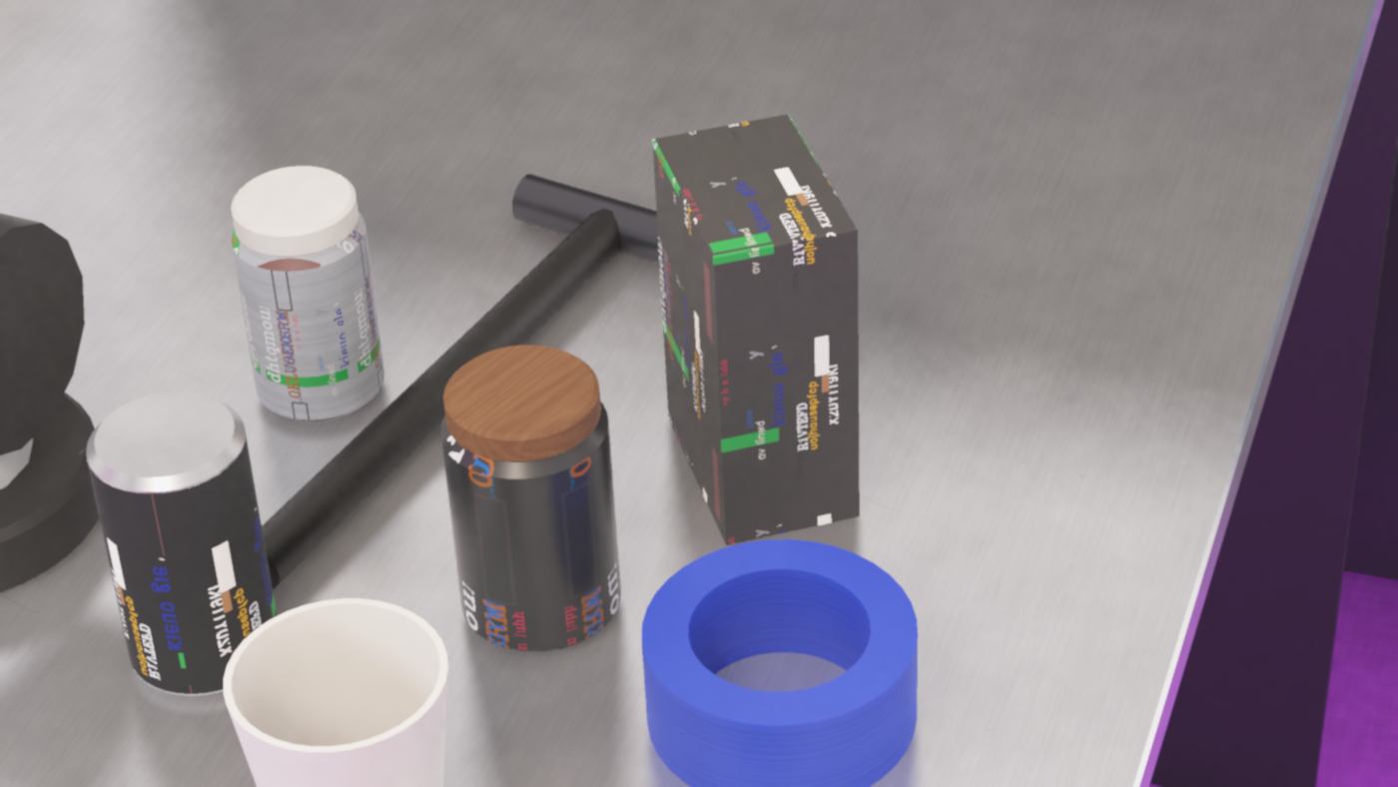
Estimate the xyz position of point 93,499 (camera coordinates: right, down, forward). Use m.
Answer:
(-0.280, 0.049, 1.334)

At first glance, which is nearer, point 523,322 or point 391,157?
point 523,322

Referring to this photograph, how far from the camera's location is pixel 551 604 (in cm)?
124.0

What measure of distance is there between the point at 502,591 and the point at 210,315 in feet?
1.039

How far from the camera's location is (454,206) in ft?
5.076

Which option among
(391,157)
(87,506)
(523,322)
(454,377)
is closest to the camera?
(454,377)

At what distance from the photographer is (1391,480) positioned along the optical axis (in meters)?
2.457

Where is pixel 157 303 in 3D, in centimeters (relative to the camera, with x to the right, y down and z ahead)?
(-27.9, -4.7, 148.6)

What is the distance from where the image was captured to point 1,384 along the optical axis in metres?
1.262

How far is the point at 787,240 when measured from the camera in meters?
1.225

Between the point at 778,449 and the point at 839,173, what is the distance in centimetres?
30.8

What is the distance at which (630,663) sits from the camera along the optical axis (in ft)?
4.118

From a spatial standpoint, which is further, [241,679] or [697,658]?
[697,658]

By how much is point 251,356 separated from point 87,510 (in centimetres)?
11.7

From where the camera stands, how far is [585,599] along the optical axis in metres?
1.247

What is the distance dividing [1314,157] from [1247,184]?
4.6cm

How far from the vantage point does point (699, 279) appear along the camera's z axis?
1255 millimetres
